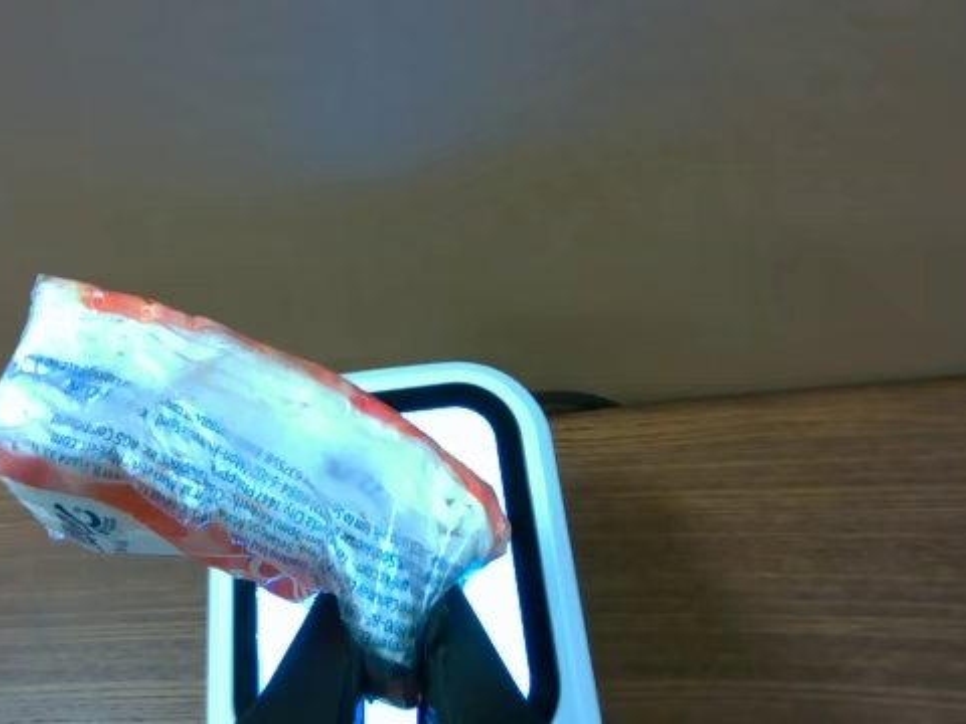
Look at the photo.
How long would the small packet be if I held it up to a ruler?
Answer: 68 millimetres.
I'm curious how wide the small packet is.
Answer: 31 millimetres.
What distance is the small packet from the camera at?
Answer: 83 millimetres.
